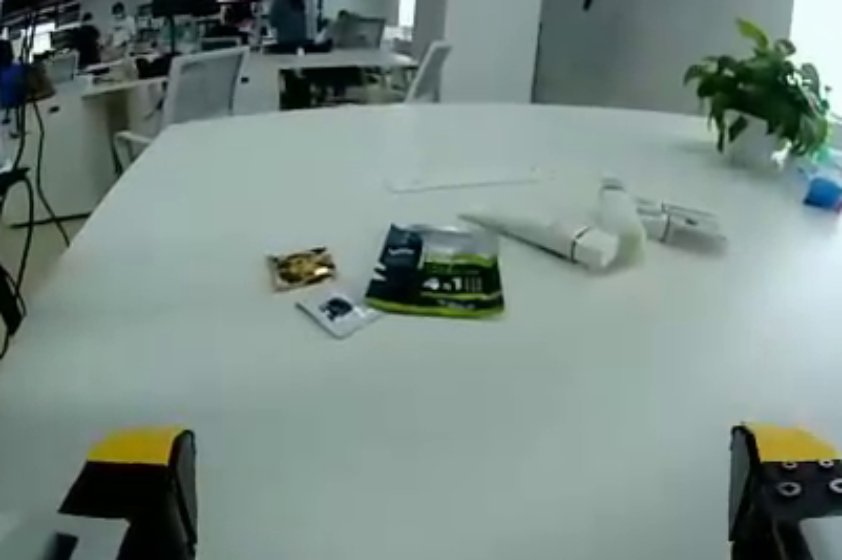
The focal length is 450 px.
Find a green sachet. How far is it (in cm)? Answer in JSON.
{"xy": [437, 271], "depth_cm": 41.3}
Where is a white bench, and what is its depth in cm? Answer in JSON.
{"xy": [479, 422], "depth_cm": 26.2}
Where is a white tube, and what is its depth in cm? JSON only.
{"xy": [538, 233], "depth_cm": 47.3}
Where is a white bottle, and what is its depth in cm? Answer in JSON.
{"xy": [620, 219], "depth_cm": 47.2}
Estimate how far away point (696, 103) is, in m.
2.58
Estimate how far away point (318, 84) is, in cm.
330.6
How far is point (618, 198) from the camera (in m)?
0.53
